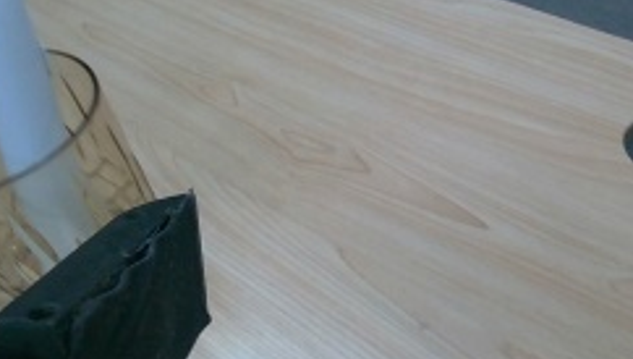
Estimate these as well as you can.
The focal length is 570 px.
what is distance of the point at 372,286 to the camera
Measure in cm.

26.5

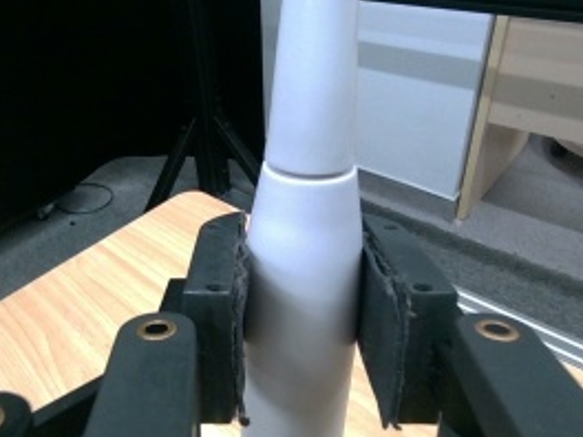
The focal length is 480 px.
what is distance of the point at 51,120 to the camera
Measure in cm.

140.5

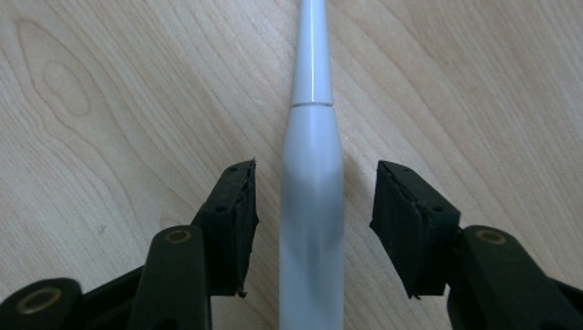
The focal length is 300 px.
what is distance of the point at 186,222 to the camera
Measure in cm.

12.6

